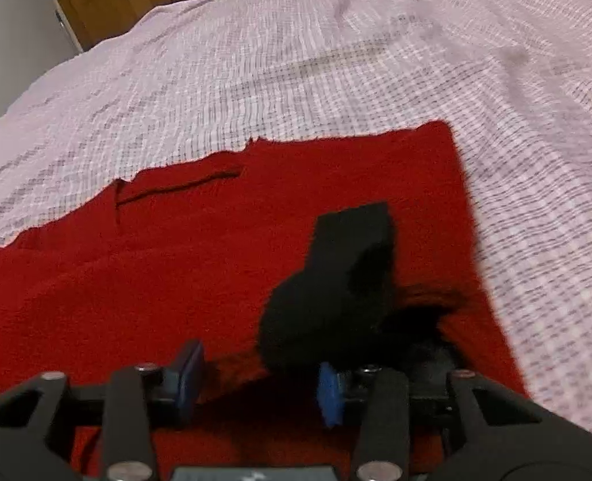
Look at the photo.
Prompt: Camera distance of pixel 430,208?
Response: About 21.5 cm

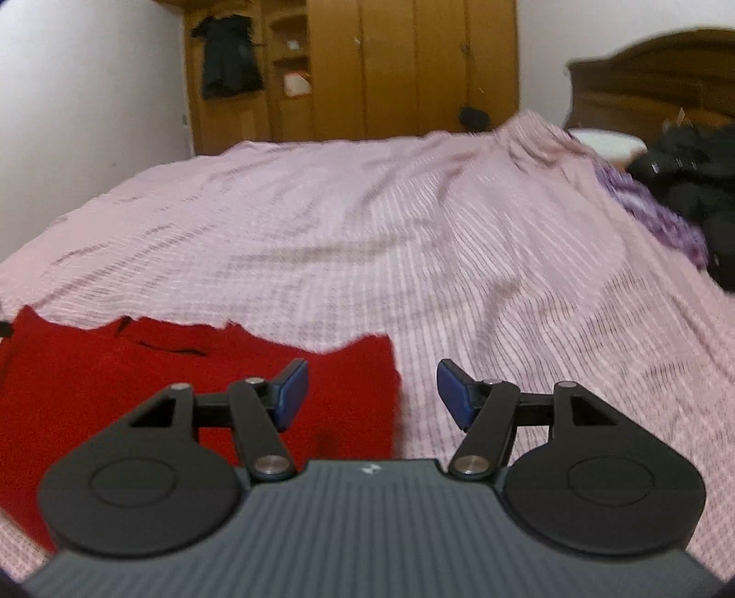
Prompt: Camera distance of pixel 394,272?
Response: About 35.8 cm

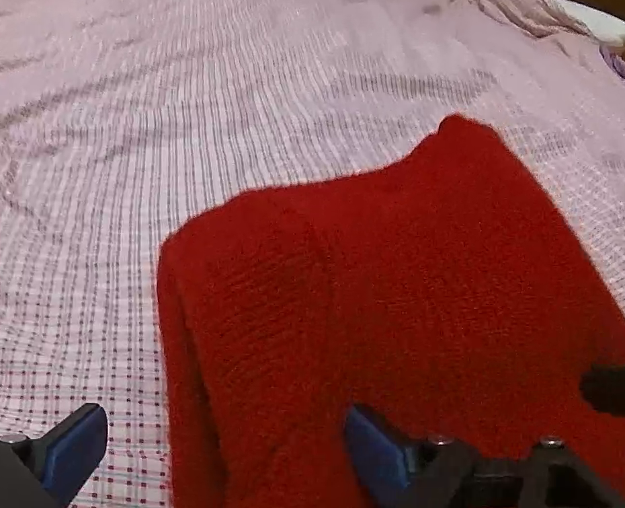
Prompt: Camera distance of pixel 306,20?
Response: About 76.2 cm

